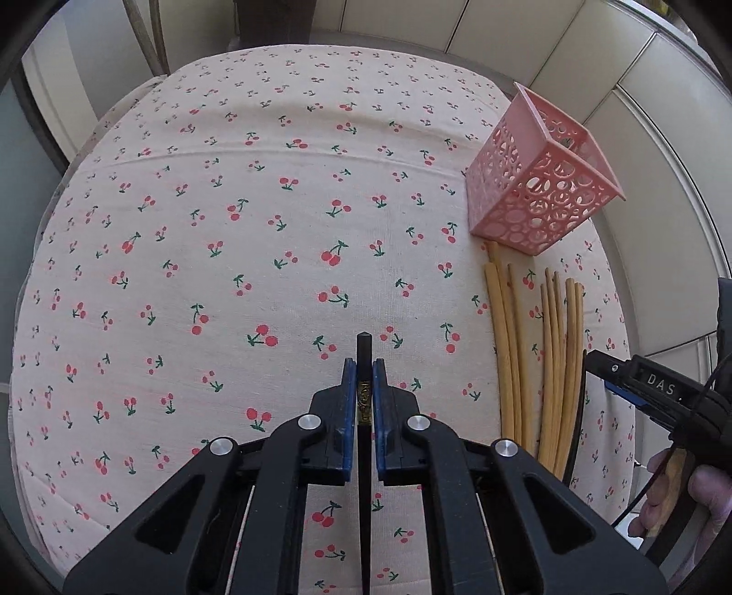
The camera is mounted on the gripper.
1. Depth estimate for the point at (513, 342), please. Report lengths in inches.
Approx. 6.8 in.
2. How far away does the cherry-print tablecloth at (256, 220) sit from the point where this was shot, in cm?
Approx. 17.2 cm.
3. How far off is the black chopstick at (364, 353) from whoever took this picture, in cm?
Approx. 12.4 cm.
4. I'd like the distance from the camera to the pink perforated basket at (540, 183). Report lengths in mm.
Approx. 137 mm.
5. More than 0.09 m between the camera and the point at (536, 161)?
Yes.
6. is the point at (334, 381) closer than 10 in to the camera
Yes.
